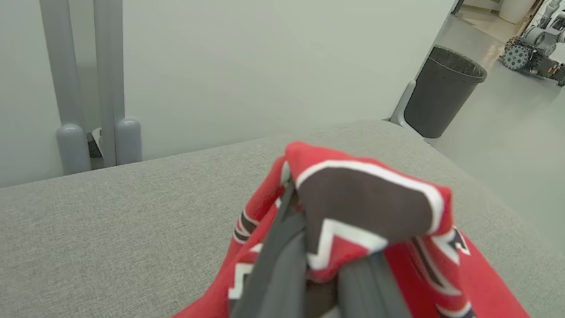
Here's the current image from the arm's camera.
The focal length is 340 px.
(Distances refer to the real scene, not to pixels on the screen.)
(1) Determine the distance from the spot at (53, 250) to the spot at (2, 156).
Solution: 334 millimeters
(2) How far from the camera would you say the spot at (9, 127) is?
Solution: 481 millimeters
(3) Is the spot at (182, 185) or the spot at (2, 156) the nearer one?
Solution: the spot at (182, 185)
